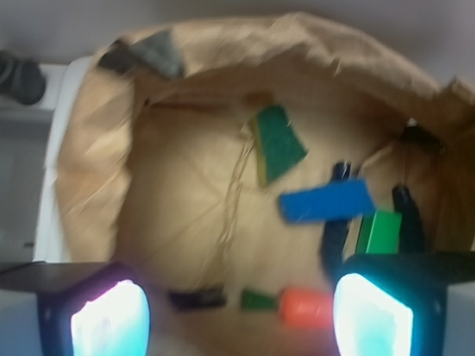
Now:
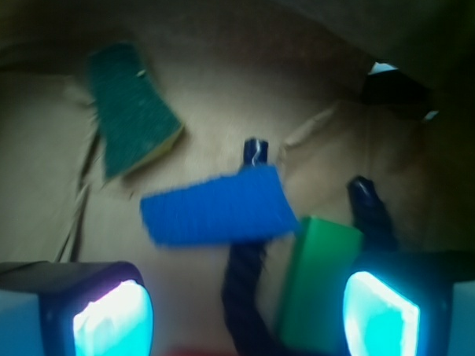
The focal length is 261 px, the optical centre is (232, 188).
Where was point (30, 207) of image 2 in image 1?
[201, 199]
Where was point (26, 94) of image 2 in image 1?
[193, 125]
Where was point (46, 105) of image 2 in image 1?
[209, 134]
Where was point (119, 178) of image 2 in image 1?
[261, 181]
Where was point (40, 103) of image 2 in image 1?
[205, 132]
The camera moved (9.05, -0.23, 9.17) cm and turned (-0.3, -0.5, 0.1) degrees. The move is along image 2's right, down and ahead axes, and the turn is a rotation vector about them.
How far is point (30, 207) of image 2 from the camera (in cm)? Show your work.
Same point in image 1: (201, 199)
Lens distortion: too large to triangulate
Depth ~ 14.1 cm
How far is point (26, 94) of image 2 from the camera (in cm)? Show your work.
Same point in image 1: (193, 125)
Lens distortion: too large to triangulate
Depth ~ 14.5 cm
